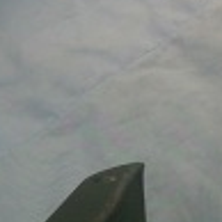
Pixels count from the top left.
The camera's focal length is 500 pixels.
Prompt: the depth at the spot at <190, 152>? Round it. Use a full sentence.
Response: Looking through the camera, the spot at <190, 152> is about 11 centimetres away.

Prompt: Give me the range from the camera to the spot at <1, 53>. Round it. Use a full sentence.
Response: The distance between the camera and the spot at <1, 53> comes out to 15 centimetres.

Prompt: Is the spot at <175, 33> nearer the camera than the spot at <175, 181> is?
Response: no

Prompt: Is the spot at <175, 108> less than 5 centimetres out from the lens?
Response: no

